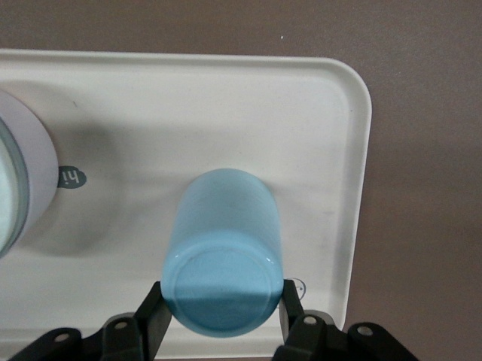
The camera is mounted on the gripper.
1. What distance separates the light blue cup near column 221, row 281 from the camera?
13.1 cm
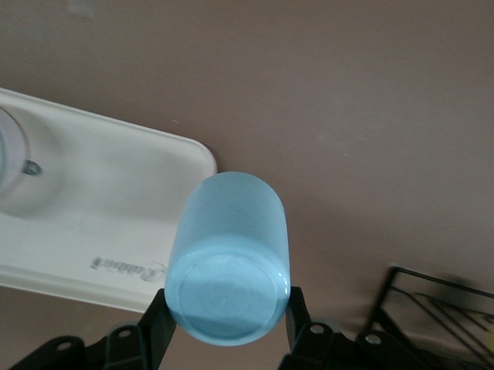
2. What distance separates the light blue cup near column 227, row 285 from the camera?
13.3 cm
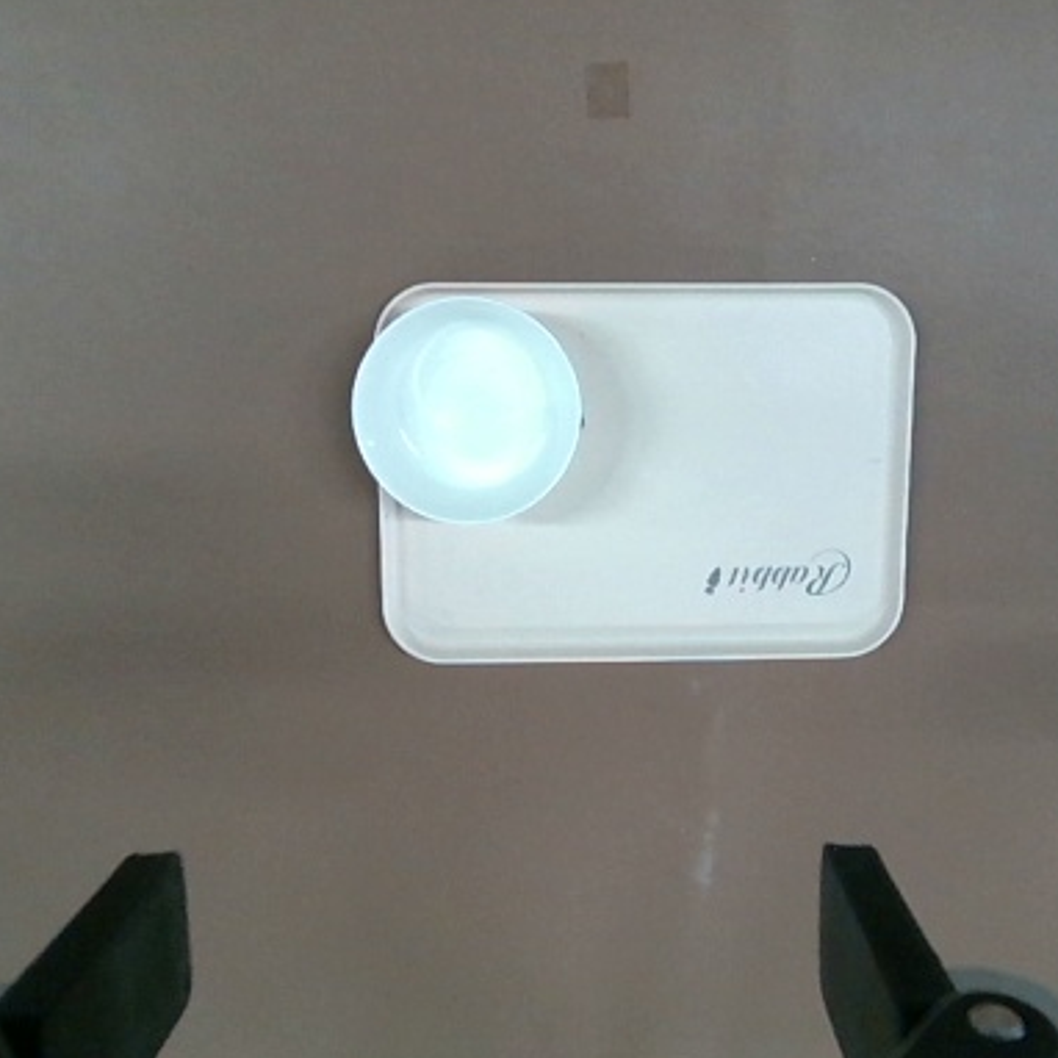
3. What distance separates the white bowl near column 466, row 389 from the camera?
59.4 cm
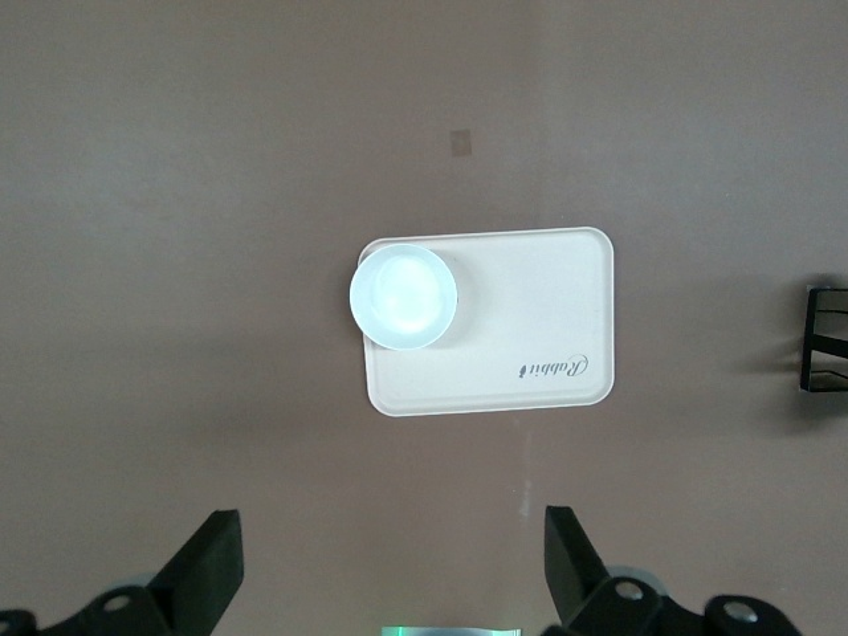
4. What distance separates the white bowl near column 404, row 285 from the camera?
60.6 cm
